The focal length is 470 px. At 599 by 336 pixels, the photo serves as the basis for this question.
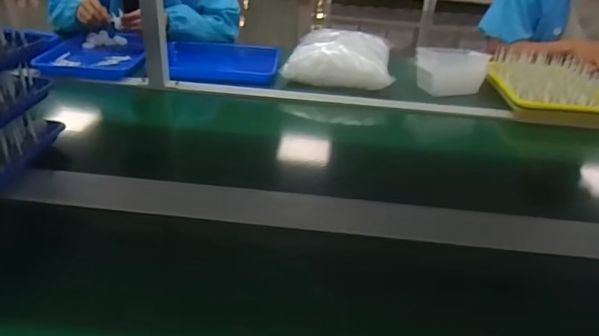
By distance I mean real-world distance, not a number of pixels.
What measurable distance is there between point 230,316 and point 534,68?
938mm

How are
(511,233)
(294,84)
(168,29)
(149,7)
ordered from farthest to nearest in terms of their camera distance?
1. (168,29)
2. (294,84)
3. (149,7)
4. (511,233)

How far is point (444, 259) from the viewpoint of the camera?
2.344 feet

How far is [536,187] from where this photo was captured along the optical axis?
1755mm

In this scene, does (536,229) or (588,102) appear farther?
(588,102)

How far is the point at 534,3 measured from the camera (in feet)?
4.48

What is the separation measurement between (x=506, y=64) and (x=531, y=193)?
2.523ft

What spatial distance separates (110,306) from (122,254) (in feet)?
0.27

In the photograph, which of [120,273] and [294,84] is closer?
[120,273]

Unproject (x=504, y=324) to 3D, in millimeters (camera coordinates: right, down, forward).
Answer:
(277, 212, 634)

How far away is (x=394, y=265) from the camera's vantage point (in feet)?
2.50

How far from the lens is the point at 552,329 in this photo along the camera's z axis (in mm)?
578

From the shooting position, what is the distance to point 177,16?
133.3 cm

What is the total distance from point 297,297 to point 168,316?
0.22 meters

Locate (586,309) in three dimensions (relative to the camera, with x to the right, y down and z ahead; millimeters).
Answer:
(333, 164, 544)

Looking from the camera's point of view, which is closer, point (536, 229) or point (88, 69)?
point (536, 229)

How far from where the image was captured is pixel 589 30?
1379 mm

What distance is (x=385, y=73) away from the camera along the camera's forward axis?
43.81 inches

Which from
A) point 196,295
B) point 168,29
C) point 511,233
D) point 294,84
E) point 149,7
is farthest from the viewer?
point 168,29

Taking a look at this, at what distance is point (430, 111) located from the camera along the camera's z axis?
1204 mm

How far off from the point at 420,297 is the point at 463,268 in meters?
0.08

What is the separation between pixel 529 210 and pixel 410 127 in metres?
0.84

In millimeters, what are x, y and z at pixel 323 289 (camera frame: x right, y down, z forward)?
(40, 208, 802)
